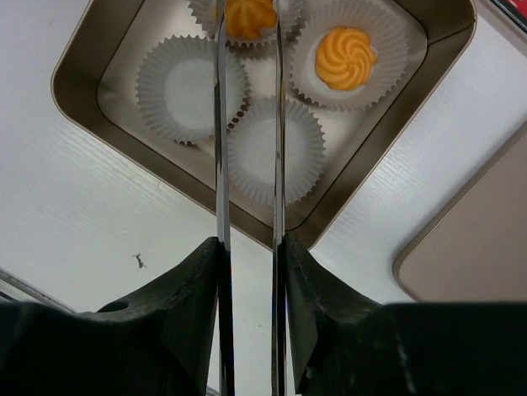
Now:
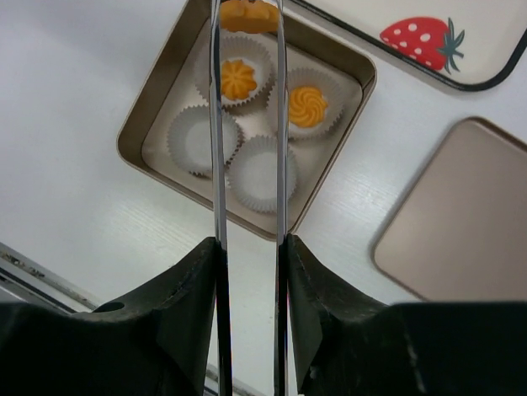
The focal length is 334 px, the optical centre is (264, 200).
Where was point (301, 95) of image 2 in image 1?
[343, 41]
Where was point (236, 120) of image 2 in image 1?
[245, 66]
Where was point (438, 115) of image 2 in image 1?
[518, 96]
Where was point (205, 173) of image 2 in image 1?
[192, 141]
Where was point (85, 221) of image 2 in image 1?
[12, 186]
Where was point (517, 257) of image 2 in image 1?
out of view
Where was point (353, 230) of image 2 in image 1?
[377, 233]
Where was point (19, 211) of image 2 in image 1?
out of view
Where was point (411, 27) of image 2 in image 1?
out of view
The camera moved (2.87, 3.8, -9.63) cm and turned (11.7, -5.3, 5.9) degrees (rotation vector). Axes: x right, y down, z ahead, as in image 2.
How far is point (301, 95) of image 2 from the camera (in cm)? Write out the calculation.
Same point in image 1: (343, 41)
Lens distortion: small
Without the rotation = (343, 41) rotated by (-11.7, 5.3, -5.9) degrees = (357, 107)
Parallax in x = 357 - 301 = 56 px
Pixels from centre = 357 - 264 = 93 px
Depth = (focal length * move right - pixels from centre * move ahead) / parallax = (334 * 2.87 - 93 * (-9.63)) / 56 = (958.58 - (-895.59)) / 56 = 1854.17 / 56 = 33.1 cm
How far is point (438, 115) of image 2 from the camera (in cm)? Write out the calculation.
Same point in image 1: (518, 96)
Lens distortion: small
Without the rotation = (518, 96) rotated by (-11.7, 5.3, -5.9) degrees = (546, 135)
Parallax in x = 546 - 438 = 108 px
Pixels from centre = 546 - 264 = 282 px
Depth = (focal length * move right - pixels from centre * move ahead) / parallax = (334 * 2.87 - 282 * (-9.63)) / 108 = (958.58 - (-2715.66)) / 108 = 3674.24 / 108 = 34.0 cm
